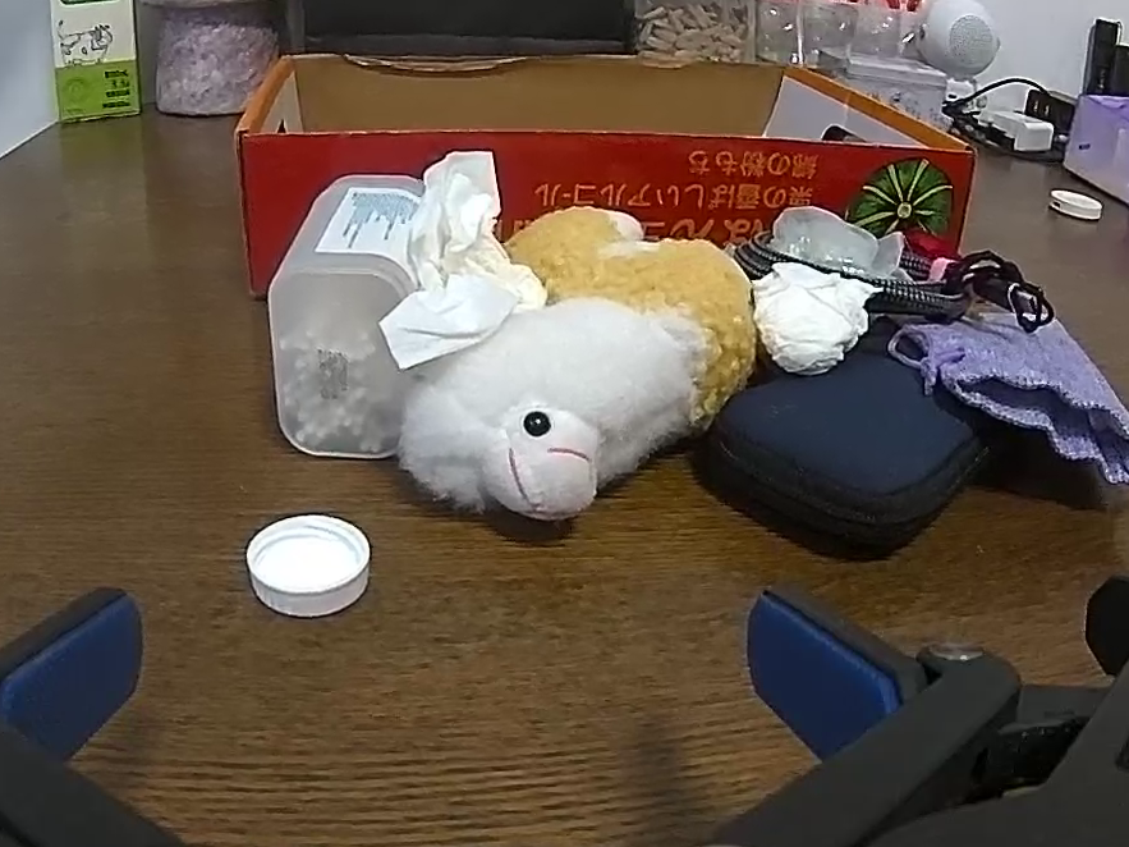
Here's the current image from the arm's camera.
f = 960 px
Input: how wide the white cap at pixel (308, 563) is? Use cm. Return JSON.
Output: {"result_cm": 2.9}
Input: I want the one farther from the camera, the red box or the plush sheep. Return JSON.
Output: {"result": "red box"}
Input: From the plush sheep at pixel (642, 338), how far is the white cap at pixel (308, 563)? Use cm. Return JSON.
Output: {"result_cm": 10.9}
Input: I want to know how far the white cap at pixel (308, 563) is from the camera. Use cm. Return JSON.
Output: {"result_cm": 22.8}
